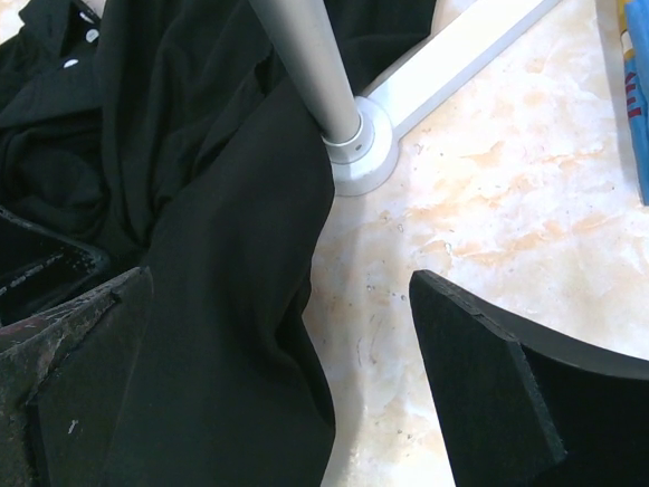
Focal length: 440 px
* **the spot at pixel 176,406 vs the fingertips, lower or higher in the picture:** lower
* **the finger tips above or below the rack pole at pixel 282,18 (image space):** below
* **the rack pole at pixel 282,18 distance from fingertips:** 89 mm
